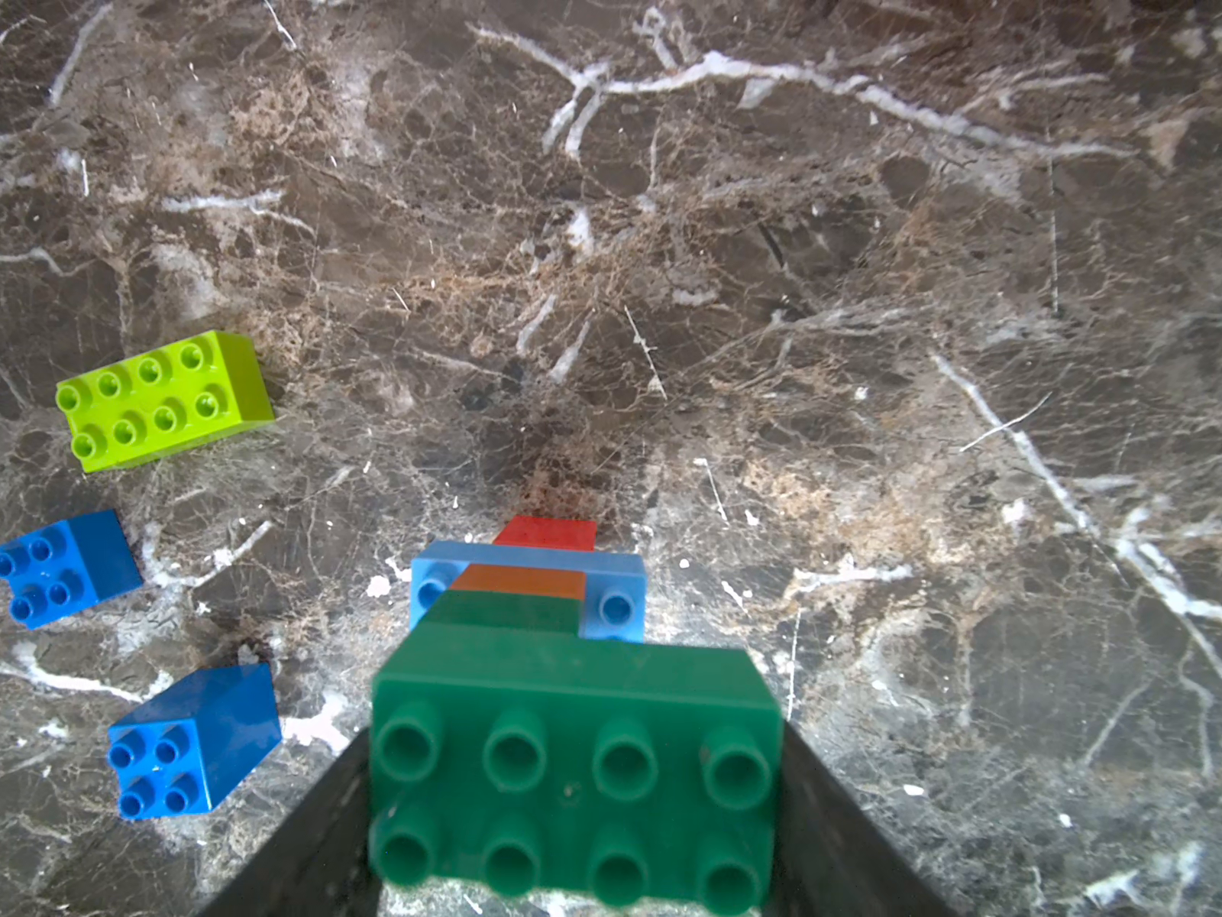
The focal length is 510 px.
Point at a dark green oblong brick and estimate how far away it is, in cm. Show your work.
Position in the image: (573, 691)
Opposite edges: (371, 731), (779, 770)
Span in pixels = √((779 - 371)² + (770 - 731)²) = 410 px
Physical span ≈ 6.1 cm
Distance = focal length · physical span / span in pixels = 510 · 6.1 / 410 = 7.6 cm
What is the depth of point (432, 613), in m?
0.103
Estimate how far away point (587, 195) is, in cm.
18.7
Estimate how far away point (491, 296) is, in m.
0.192
